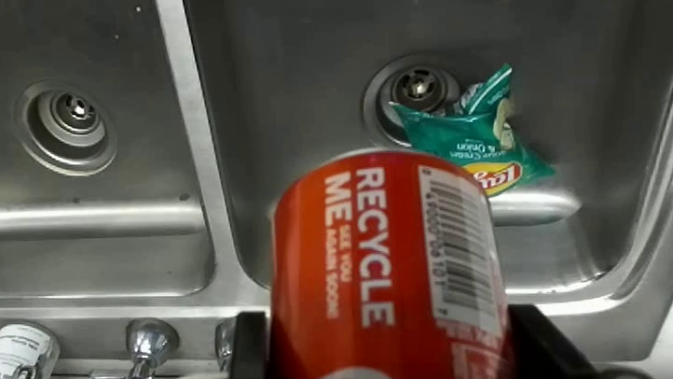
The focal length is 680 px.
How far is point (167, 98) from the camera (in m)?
0.70
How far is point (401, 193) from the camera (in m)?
0.15
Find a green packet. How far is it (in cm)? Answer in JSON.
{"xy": [467, 137], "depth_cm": 62.9}
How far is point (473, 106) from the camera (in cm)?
61.8
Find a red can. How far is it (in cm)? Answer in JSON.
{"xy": [392, 359], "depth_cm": 13.2}
